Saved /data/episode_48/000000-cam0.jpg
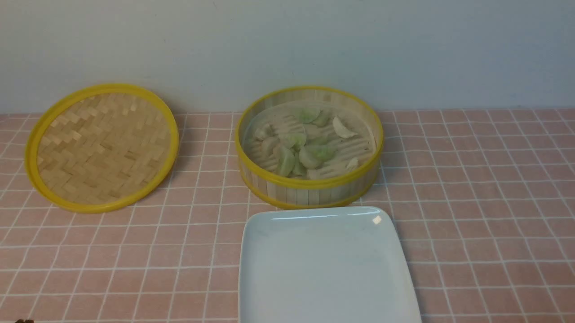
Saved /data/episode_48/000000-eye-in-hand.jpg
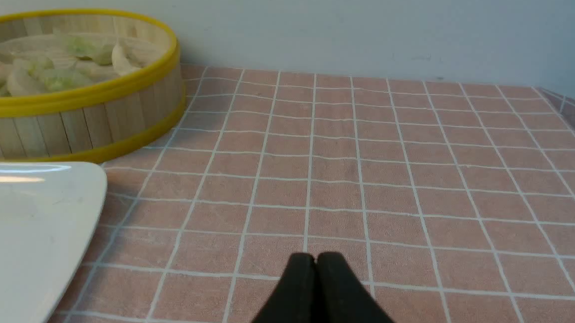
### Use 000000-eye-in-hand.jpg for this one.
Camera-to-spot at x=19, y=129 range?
385 millimetres

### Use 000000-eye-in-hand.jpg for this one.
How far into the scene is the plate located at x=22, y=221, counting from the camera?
353 millimetres

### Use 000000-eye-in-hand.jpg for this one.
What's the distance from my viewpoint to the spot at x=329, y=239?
343 millimetres

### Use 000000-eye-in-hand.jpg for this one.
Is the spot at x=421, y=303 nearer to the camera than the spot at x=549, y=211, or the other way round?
the spot at x=421, y=303

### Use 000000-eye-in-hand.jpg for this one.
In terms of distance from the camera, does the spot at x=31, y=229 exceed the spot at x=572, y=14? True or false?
false

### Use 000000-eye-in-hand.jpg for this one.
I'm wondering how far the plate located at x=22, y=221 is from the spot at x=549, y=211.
424 millimetres

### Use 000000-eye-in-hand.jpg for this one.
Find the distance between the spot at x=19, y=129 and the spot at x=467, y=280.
371 millimetres

